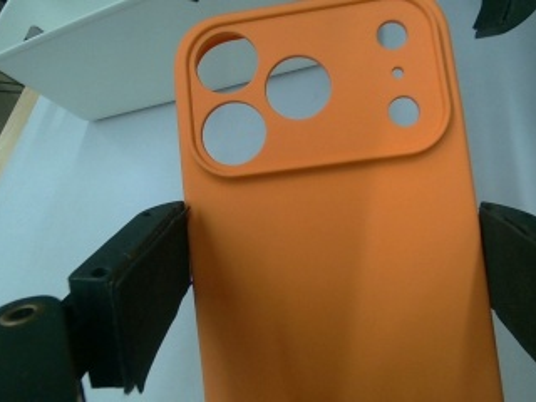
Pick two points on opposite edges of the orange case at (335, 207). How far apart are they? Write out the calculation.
Physical span ≈ 6.7 cm
Edges: (189, 224), (472, 193)
Apparent span = √((472 − 189)² + (224 − 193)²) = 285 px
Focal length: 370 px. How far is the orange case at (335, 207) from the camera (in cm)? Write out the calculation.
Depth = focal length × physical span / apparent span = 370 × 6.7 / 285 = 8.7 cm
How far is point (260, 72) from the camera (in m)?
0.089
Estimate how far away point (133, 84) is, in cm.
29.1
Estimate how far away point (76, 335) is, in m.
0.062
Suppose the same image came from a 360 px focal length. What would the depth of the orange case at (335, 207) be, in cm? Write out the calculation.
Depth = focal length × physical span / apparent span = 360 × 6.7 / 285 = 8.5 cm
